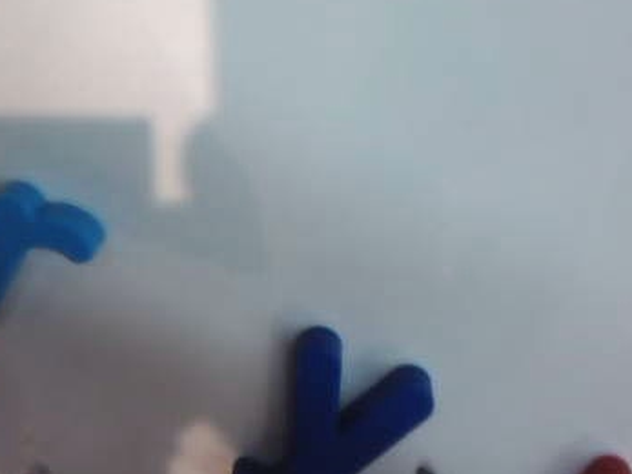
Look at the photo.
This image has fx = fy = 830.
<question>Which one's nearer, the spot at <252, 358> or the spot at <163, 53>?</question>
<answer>The spot at <163, 53>.</answer>
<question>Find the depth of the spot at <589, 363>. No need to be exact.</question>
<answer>About 13 centimeters.</answer>
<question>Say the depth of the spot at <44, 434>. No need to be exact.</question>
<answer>About 14 centimeters.</answer>
